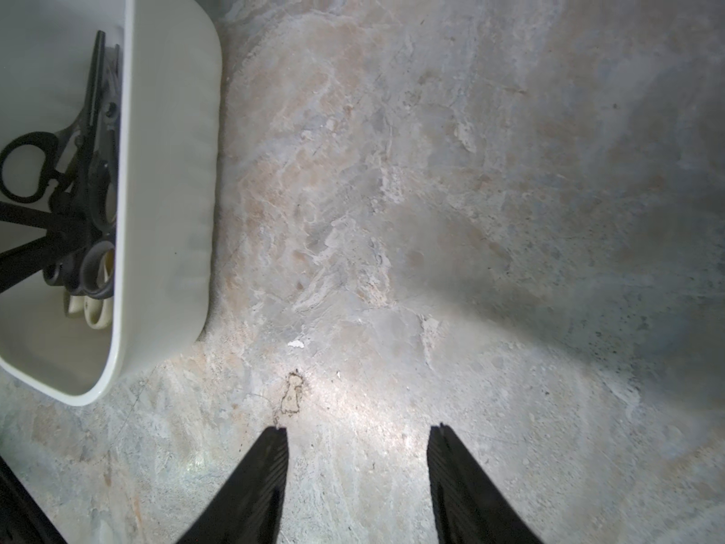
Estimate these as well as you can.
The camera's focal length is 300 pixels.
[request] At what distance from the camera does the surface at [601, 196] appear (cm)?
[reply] ~12.7 cm
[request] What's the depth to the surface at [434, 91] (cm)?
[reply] ~14.9 cm
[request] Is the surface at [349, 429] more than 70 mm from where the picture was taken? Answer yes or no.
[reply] yes
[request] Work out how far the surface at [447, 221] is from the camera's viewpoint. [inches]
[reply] ~5.9 in
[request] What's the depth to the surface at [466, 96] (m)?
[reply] ~0.144 m
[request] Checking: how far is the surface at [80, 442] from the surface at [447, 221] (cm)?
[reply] ~37.5 cm
